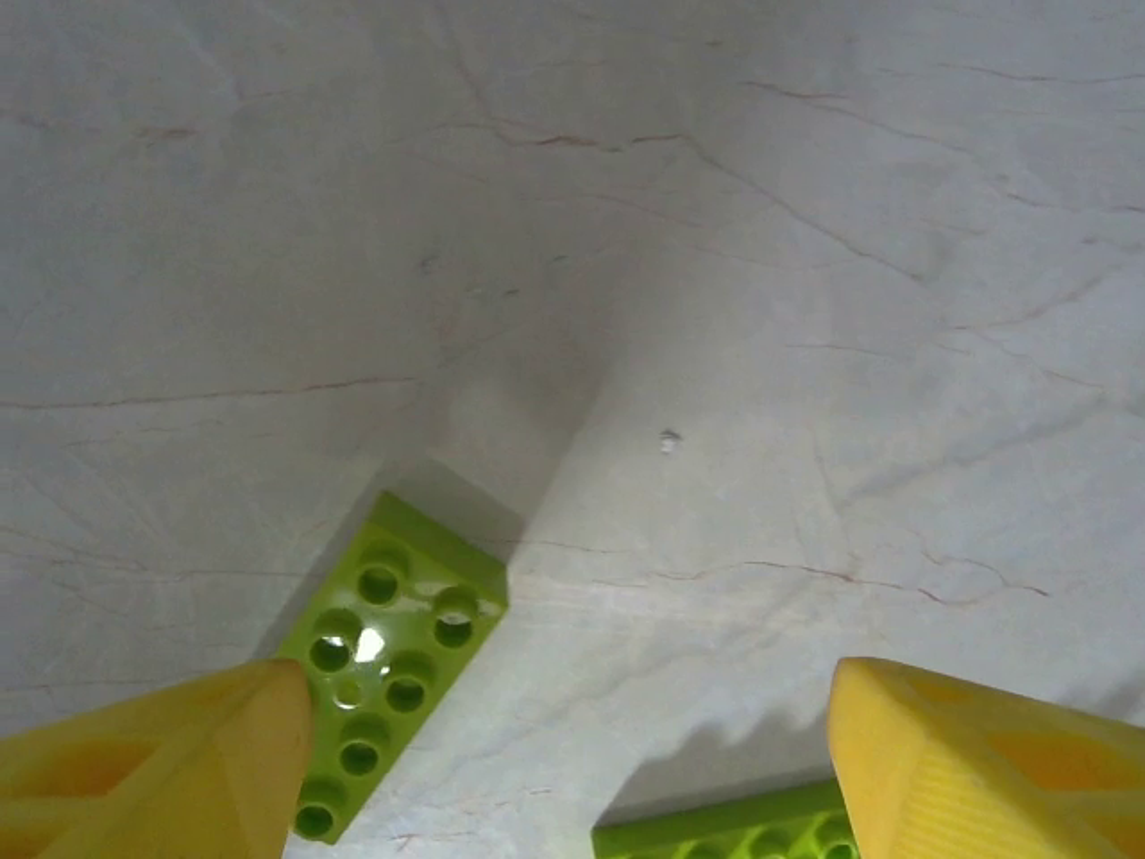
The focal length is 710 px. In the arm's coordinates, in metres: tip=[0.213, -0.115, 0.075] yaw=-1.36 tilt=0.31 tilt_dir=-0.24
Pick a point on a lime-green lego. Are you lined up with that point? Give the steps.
Lime-green lego: pixel (412, 600)
Spot straight below the gripper: (527, 547)
Error right in the image ≈ -0.023 m
Error up in the image ≈ -0.002 m
Image right, in the arm's axes = (cos(yaw), sin(yaw)) = (cos(-1.36), sin(-1.36)) = (0.209, -0.978)
Image up, in the arm's axes = (-sin(yaw), cos(yaw)) = (0.978, 0.209)
Move = error right × image right + error up × image up = -0.023 × (0.209, -0.978) + (-0.002) × (0.978, 0.209) = (-0.007, 0.022) m
Goal = tip + move = (0.213, -0.115) + (-0.007, 0.022) = (0.206, -0.093) m
Length of the move = √((-0.007)² + 0.022²) = 0.023 m
Lined up (within 0.02 m)? 0.023 ≥ 0.02, so no
